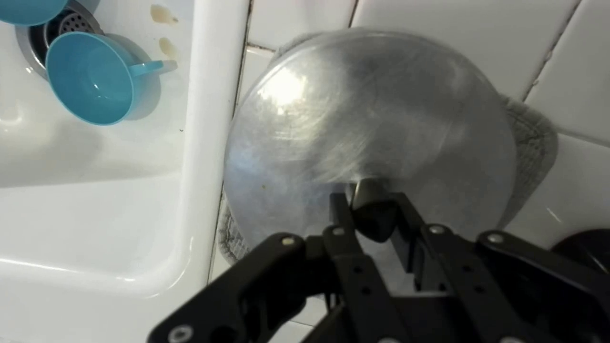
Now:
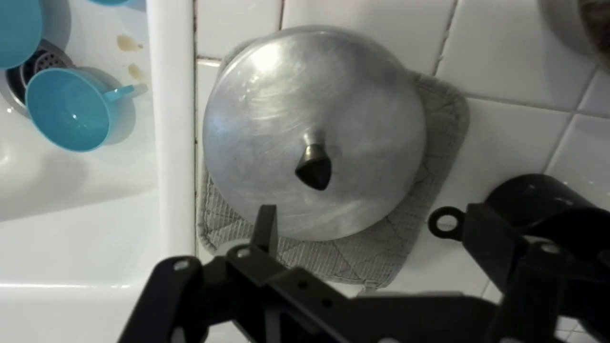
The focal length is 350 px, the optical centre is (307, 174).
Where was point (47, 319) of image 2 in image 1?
[43, 303]
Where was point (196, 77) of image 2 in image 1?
[242, 67]
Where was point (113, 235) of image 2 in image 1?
[122, 220]
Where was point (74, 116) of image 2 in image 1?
[95, 86]
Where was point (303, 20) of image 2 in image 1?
[379, 18]
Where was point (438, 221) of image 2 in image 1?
hidden
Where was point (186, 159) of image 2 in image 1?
[216, 158]
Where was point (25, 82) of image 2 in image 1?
[48, 42]
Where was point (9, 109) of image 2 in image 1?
[28, 69]
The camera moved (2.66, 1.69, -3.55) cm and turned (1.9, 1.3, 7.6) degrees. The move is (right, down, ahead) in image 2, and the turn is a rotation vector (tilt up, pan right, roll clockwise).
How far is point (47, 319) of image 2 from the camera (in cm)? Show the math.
Match in image 1: (43, 303)
Lens distortion: small
Without the rotation = (43, 303) rotated by (-1.9, -1.3, -7.6) degrees = (47, 354)
Parallax in y = 354 - 319 = 35 px
Pixels from centre = 354 - 174 = 180 px
Depth = (focal length * move down - pixels from centre * move ahead) / parallax = (350 * 1.69 - 180 * (-3.55)) / 35 = (591.5 - (-639)) / 35 = 1230.5 / 35 = 35.2 cm
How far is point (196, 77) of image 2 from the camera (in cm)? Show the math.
Match in image 1: (242, 67)
Lens distortion: small
Without the rotation = (242, 67) rotated by (-1.9, -1.3, -7.6) degrees = (222, 89)
Parallax in x = 222 - 196 = 26 px
Pixels from centre = 222 - 307 = -85 px
Depth = (focal length * move right - pixels from centre * move ahead) / parallax = (350 * 2.66 - (-85) * (-3.55)) / 26 = (931 - 301.75) / 26 = 629.25 / 26 = 24.2 cm
